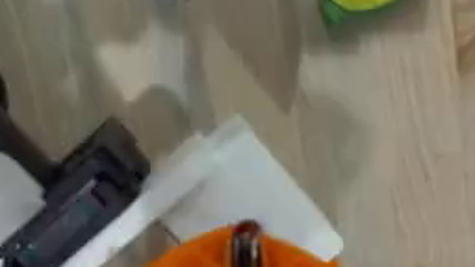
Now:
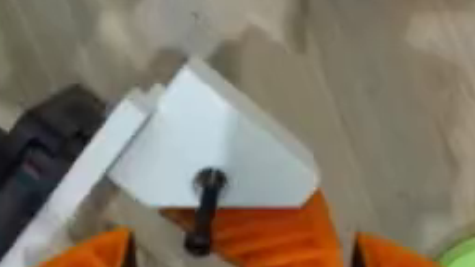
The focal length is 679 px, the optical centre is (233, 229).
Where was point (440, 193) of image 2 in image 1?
[384, 260]
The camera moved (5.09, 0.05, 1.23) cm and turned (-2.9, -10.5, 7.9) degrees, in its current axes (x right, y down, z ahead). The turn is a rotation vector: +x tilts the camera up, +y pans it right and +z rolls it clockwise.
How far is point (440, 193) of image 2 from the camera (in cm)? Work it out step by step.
In image 1: (384, 260)
Lens distortion: small
Corrected for the turn = (384, 260) rotated by (2.9, 10.5, -7.9) degrees = (522, 195)
Disparity in x = 522 − 440 = 82 px
Pixels from centre = 522 − 233 = 289 px
Depth = (focal length × move right − pixels from centre × move ahead) / disparity = (679 × 5.09 − 289 × 1.23) / 82 = (3456.11 − 355.47) / 82 = 3100.64 / 82 = 37.8 cm
